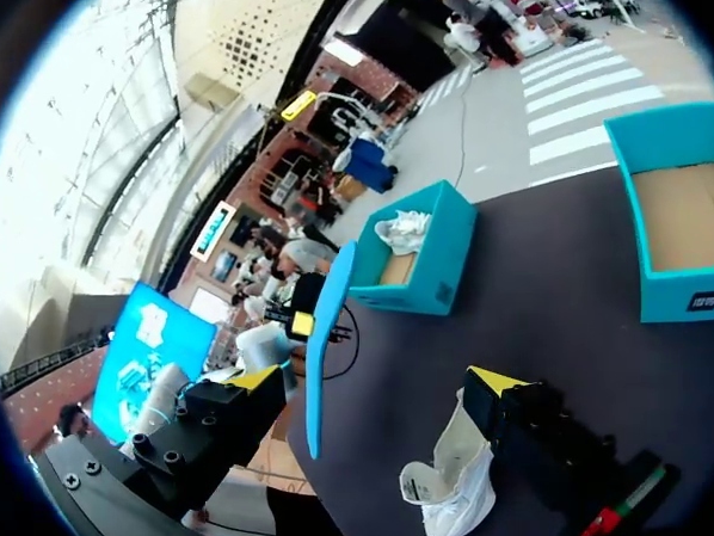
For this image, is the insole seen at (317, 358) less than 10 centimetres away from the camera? No.
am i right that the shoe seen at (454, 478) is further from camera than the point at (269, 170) No.
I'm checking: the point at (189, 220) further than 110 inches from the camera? Yes.
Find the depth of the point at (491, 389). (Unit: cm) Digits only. 7.4
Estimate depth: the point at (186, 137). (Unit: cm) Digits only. 451.4
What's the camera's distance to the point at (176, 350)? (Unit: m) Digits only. 1.158
